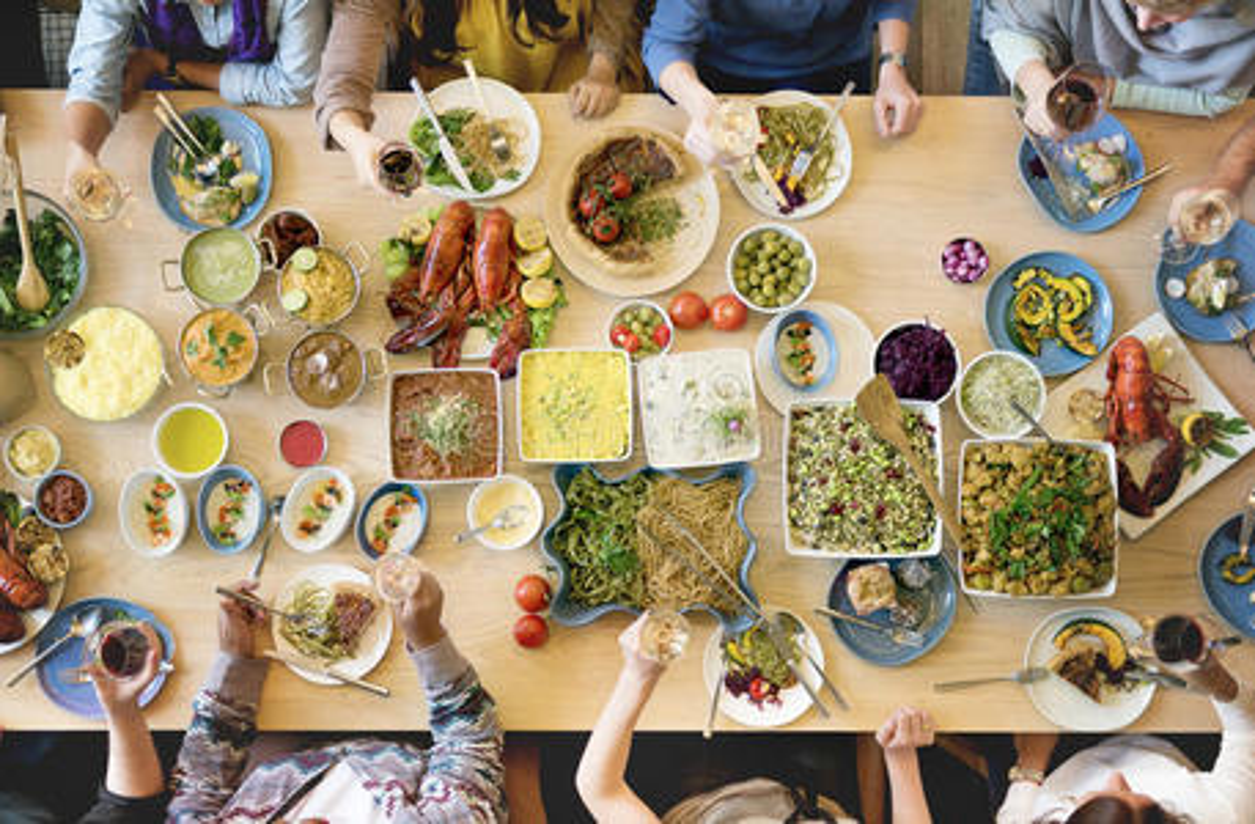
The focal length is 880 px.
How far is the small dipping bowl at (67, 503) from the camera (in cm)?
252.5
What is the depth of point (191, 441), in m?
2.537
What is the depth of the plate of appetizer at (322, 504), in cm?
255.5
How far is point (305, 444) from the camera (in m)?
2.578
